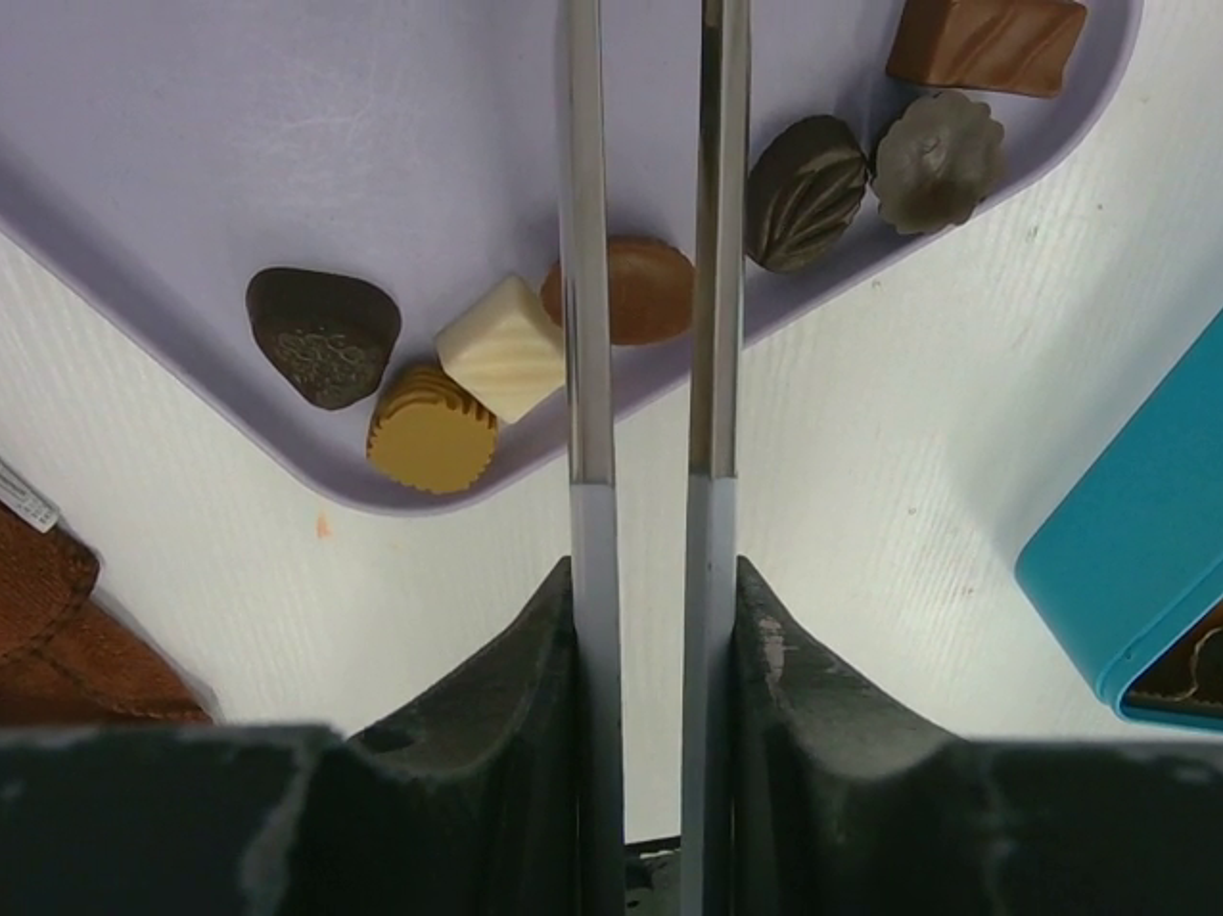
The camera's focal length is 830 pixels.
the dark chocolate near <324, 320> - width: 3.0 centimeters
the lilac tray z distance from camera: 16.7 centimeters
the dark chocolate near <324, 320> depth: 18.0 centimeters
